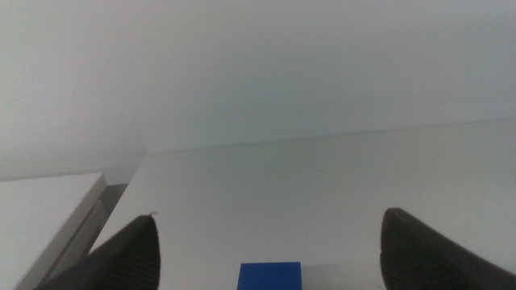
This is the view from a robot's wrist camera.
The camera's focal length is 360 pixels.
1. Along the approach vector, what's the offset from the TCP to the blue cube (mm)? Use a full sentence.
The approach-axis offset between the TCP and the blue cube is 135mm.
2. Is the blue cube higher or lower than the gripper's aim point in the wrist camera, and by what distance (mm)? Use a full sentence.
In the gripper's frame, the blue cube sits relative to its pointing line, up or down, at 130mm down.
